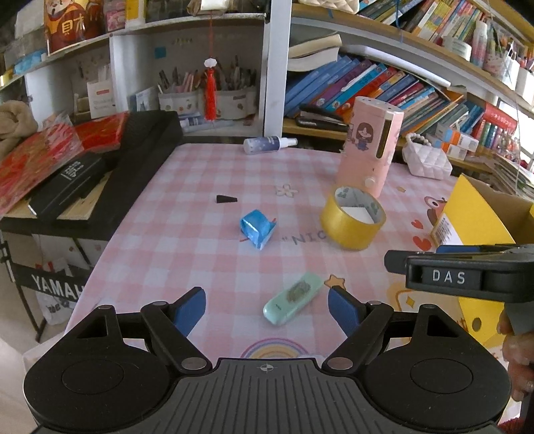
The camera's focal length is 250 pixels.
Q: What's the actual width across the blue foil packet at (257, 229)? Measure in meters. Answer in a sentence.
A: The span of the blue foil packet at (257, 229) from edge to edge is 0.044 meters.
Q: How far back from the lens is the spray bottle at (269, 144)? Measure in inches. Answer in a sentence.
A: The estimated depth of the spray bottle at (269, 144) from the camera is 19.5 inches.
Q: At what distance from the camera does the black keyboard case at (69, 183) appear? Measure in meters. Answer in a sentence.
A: The black keyboard case at (69, 183) is at a depth of 0.307 meters.
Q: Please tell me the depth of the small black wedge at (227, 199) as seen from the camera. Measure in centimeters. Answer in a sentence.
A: Along the camera's viewing axis, the small black wedge at (227, 199) is 37.2 centimeters out.
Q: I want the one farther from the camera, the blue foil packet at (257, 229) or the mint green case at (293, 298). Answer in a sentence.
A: Between the mint green case at (293, 298) and the blue foil packet at (257, 229), the one that lies farther from the camera is the blue foil packet.
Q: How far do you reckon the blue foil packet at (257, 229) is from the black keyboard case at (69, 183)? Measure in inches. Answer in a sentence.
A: Measured in 3D, the distance from the blue foil packet at (257, 229) to the black keyboard case at (69, 183) is 12.6 inches.
